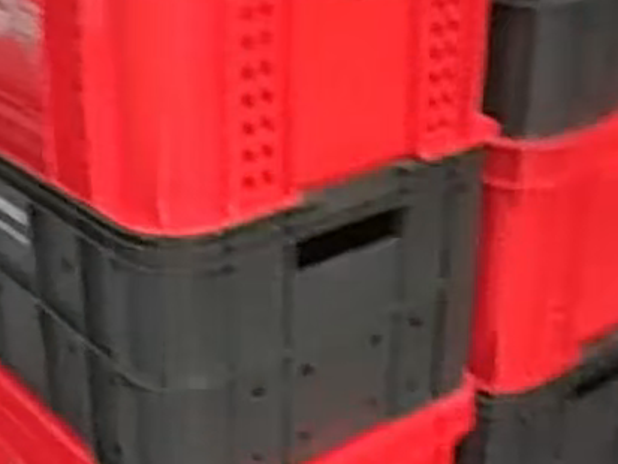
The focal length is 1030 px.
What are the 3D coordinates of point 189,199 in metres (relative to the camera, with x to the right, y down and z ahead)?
(-0.078, -0.021, 0.667)

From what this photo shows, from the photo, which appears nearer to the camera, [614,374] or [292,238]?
[292,238]

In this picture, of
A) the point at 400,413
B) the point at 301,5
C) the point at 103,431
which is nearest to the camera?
the point at 301,5

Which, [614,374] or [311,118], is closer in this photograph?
[311,118]

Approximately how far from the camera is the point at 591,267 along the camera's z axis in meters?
1.021

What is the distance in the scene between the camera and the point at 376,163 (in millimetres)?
780

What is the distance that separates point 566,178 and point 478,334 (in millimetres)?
159

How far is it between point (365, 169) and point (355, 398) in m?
0.195

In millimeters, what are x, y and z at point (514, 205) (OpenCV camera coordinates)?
(176, -23, 919)

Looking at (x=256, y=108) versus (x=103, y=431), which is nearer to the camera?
(x=256, y=108)

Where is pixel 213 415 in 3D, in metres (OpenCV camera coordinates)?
(-0.070, 0.133, 0.749)

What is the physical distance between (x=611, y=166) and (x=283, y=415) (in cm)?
40.7

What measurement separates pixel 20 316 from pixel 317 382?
0.923 feet

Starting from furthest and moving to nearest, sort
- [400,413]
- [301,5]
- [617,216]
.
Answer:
1. [617,216]
2. [400,413]
3. [301,5]

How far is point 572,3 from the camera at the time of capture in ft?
2.858

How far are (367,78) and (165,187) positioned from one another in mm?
183

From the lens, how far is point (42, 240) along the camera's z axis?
80.1cm

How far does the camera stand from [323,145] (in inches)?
28.92

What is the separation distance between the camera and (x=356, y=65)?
0.745m

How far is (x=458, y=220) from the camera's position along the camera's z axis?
34.02 inches

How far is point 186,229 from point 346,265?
170 millimetres

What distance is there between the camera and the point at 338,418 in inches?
33.05

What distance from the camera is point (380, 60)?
0.754 m
